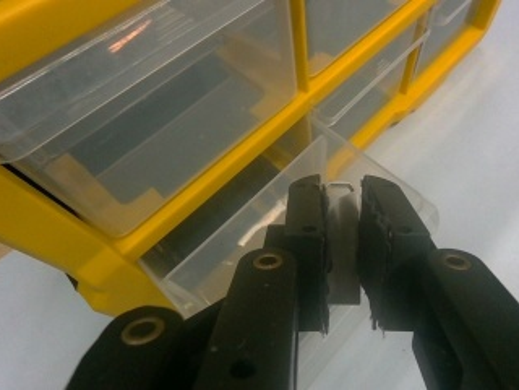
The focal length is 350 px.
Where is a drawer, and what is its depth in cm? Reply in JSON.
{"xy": [125, 114], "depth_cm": 11.4}
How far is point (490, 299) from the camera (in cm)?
6.1
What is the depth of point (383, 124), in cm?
29.8
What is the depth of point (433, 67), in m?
0.324
